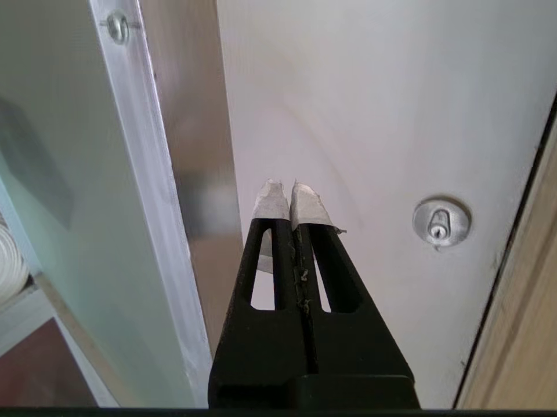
How far away from the viewer does the surface at (409, 284) sit?
Answer:
Around 27.4 cm
Tell me the distance from the viewpoint to the surface at (6, 221).
Answer:
Around 58.9 cm
quick q: the surface at (51, 391) farther from cam than the surface at (3, 308)?
Answer:
Yes
How far off is the surface at (404, 271) from whoever took this picture?
Answer:
Around 27.3 cm
The surface at (516, 390) — depth?
Answer:
Around 17.9 cm
Taking 13 cm as the threshold, is the surface at (436, 263) beyond it from the camera?
Answer:
Yes
Distance, the surface at (51, 391) to the surface at (409, 284)?
Answer:
Around 78.4 cm
